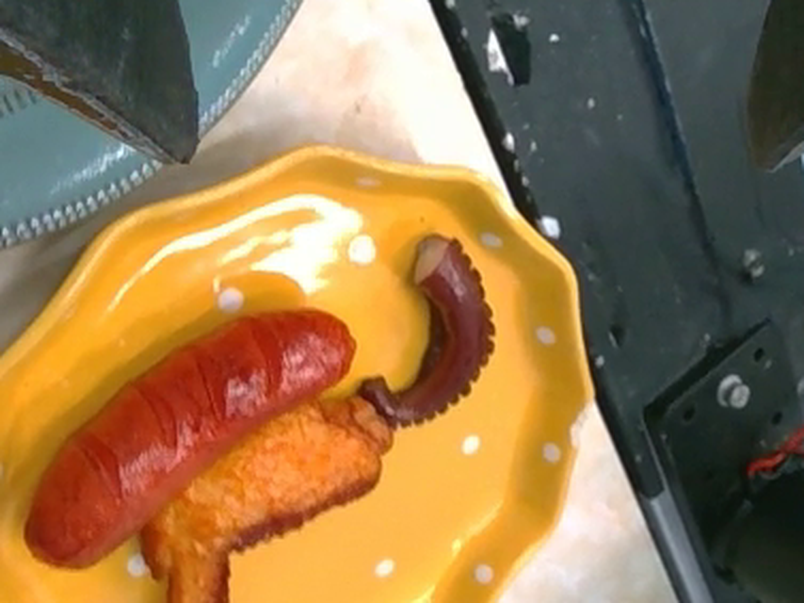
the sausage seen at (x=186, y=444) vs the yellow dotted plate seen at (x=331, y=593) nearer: sausage
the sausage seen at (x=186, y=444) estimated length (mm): 91
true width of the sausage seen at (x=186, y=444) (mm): 28
